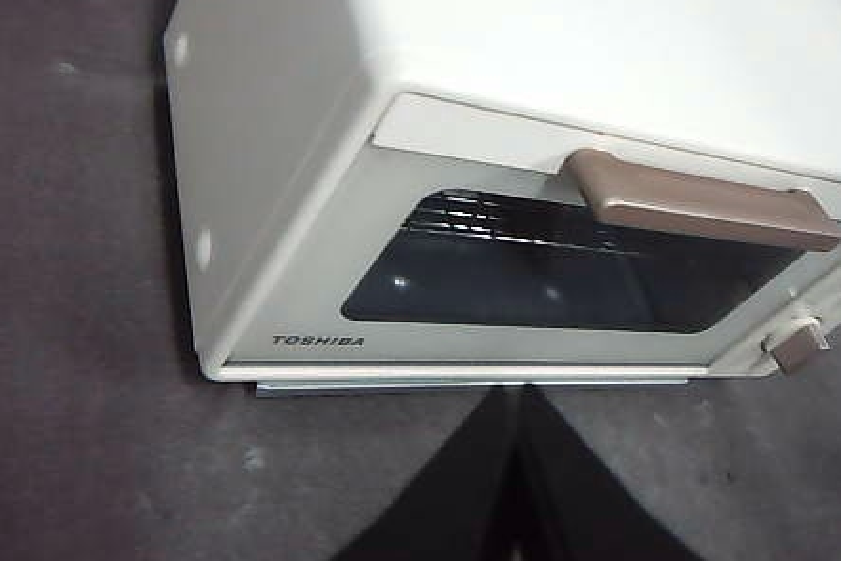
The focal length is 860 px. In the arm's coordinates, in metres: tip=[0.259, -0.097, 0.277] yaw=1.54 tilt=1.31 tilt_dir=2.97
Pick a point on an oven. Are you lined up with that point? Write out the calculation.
Oven: at (521, 105)
Going straight down, the gripper lands: below the picture
Offset right in the picture ≈ 0.022 m
Offset up in the picture ≈ 0.156 m
Picture right, in the arm's axes = (cos(yaw), sin(yaw)) = (cos(1.54), sin(1.54)) = (0.031, 1.000)
Picture up, in the arm's axes = (-sin(yaw), cos(yaw)) = (-1.000, 0.031)
Move = offset right × picture right + offset up × picture up = 0.022 × (0.031, 1.000) + 0.156 × (-1.000, 0.031) = (-0.155, 0.027) m
New position = tip + move = (0.259, -0.097) + (-0.155, 0.027) = (0.104, -0.070) m
Distance to move = √((-0.155)² + 0.027²) = 0.157 m
Lined up (within 0.02 m)? 0.157 ≥ 0.02, so no
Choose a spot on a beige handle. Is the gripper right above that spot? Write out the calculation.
Beige handle: at (702, 205)
Going straight down, the gripper lands: below the picture
Offset right in the picture ≈ 0.104 m
Offset up in the picture ≈ 0.169 m
Picture right, in the arm's axes = (cos(yaw), sin(yaw)) = (cos(1.54), sin(1.54)) = (0.031, 1.000)
Picture up, in the arm's axes = (-sin(yaw), cos(yaw)) = (-1.000, 0.031)
Move = offset right × picture right + offset up × picture up = 0.104 × (0.031, 1.000) + 0.169 × (-1.000, 0.031) = (-0.166, 0.109) m
New position = tip + move = (0.259, -0.097) + (-0.166, 0.109) = (0.093, 0.012) m
Distance to move = √((-0.166)² + 0.109²) = 0.199 m
Lined up (within 0.02 m)? 0.199 ≥ 0.02, so no
